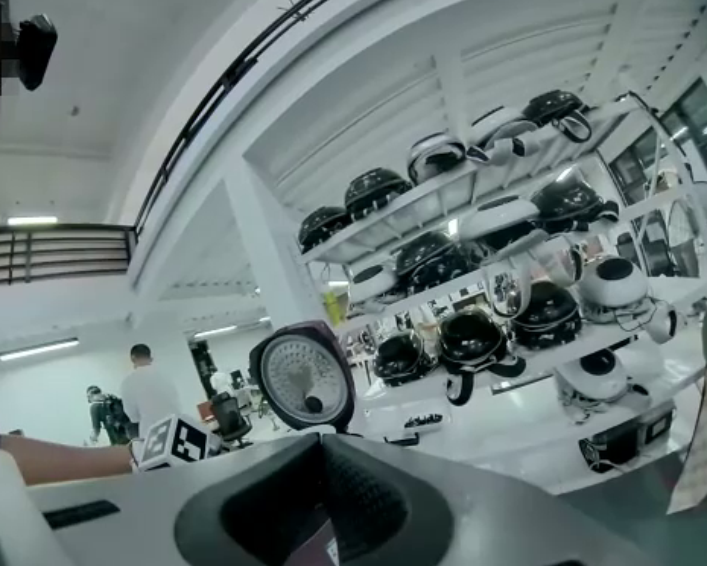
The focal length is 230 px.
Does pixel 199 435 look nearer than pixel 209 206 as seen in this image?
Yes

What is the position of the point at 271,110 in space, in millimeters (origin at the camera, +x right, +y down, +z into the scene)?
(-452, -1058, 1200)

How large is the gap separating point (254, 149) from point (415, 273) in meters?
1.236

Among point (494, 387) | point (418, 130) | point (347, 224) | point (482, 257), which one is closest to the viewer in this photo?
point (482, 257)

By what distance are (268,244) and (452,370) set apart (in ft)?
3.764

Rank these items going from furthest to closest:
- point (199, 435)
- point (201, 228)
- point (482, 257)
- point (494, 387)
1. point (201, 228)
2. point (494, 387)
3. point (482, 257)
4. point (199, 435)

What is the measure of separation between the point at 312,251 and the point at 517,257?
3.093ft

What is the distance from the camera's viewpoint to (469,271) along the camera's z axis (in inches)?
39.27

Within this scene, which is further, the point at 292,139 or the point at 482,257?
the point at 292,139

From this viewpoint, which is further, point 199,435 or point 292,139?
point 292,139

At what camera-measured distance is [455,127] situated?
6.833 ft

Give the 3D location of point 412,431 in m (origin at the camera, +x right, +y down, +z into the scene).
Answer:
(0.293, 0.669, 0.923)

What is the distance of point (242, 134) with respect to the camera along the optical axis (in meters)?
1.300

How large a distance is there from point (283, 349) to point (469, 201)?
1463mm

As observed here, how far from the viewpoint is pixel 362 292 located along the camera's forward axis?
1147 mm

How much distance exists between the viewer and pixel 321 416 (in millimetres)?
496

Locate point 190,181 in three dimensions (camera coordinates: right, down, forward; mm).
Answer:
(-1276, -875, 1559)

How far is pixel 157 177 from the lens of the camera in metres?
2.268

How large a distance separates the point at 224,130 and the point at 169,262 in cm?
144.1

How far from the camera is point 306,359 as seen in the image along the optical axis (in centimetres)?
49.4

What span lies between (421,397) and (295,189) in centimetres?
224.2

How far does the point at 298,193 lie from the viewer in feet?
8.015

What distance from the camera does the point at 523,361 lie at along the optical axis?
0.793 metres
